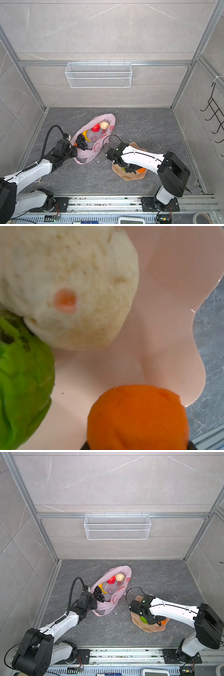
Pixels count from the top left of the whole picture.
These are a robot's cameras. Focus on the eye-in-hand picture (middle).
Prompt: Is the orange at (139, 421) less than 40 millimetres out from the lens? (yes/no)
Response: No.

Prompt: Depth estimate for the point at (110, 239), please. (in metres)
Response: 0.078 metres.

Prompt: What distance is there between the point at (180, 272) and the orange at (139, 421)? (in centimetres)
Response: 9.7 centimetres.

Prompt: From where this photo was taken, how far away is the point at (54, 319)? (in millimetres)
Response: 75 millimetres.

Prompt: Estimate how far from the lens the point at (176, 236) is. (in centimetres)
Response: 11.4 centimetres.

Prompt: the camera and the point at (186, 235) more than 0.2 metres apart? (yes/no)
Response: No.

